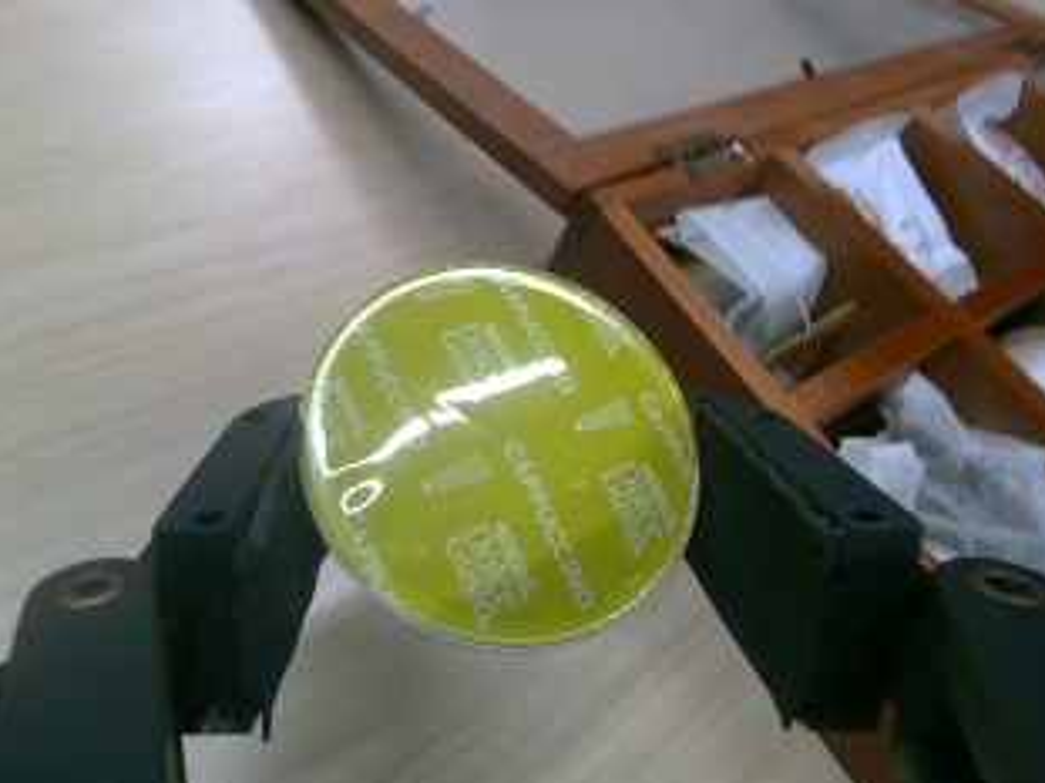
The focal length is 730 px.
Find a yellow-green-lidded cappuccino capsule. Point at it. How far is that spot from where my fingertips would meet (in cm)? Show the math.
Where the fingertips would meet: at (496, 452), depth ≈ 11.4 cm
Yellow-green-lidded cappuccino capsule: at (498, 465), depth ≈ 8.8 cm
Ahead = object depth - fingertip depth = 8.8 - 11.4 = -2.6 cm
Right of the fingertips ≈ -0.2 cm
Down from the fingertips ≈ 0.0 cm
Straight-line distance = √(ahead² + right² + down²) = √((-2.6)² + (-0.2)² + 0.0²) = 2.6 cm
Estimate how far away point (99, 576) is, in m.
0.07
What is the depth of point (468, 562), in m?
0.09
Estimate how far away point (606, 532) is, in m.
0.09
